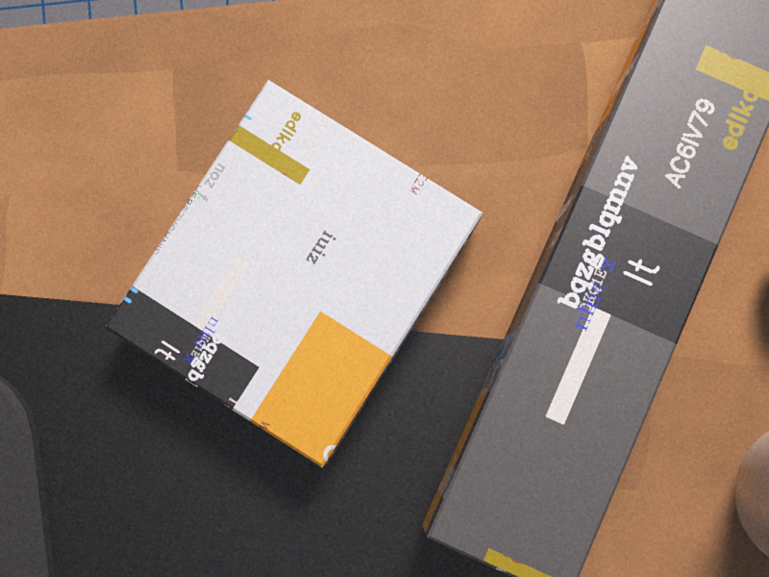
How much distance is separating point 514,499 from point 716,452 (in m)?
0.080

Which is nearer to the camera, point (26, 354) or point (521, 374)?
point (521, 374)

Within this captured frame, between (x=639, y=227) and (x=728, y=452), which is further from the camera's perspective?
(x=728, y=452)

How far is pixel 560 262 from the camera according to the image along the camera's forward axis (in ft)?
1.033

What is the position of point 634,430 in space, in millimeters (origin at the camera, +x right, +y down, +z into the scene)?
(69, 39, 310)

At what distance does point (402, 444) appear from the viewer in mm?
348

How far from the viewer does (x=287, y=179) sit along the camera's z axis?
0.329 meters

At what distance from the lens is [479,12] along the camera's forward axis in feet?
1.198

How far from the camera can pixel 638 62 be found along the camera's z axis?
32.1cm

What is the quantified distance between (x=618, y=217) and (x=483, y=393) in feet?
0.217

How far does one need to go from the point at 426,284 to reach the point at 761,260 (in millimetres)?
112

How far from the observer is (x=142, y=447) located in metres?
0.348

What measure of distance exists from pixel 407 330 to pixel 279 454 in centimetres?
6.0

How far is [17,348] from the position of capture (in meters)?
0.351

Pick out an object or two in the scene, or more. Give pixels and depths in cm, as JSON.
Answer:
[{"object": "box", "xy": [295, 273], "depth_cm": 32.6}]

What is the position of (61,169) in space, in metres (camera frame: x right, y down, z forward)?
(-0.104, -0.038, 0.360)

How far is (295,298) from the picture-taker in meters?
0.325

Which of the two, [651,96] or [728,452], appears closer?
[651,96]
